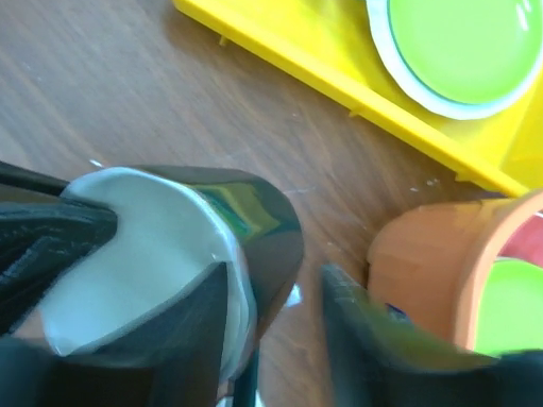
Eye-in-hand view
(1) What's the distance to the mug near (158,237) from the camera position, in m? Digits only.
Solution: 0.150
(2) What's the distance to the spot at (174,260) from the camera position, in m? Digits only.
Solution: 0.153
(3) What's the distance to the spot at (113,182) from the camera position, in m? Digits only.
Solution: 0.136
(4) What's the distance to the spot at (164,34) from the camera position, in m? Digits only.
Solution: 0.339
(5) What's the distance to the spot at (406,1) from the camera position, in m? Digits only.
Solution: 0.345
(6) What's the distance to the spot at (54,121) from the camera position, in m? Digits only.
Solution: 0.322
